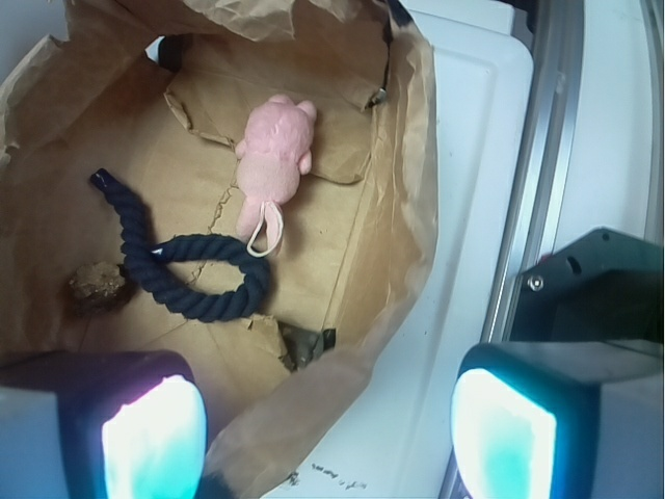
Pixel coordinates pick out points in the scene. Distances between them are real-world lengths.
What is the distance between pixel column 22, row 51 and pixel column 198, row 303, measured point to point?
174 mm
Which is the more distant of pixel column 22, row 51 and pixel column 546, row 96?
Pixel column 546, row 96
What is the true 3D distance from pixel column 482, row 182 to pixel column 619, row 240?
91 mm
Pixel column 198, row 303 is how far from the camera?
201 mm
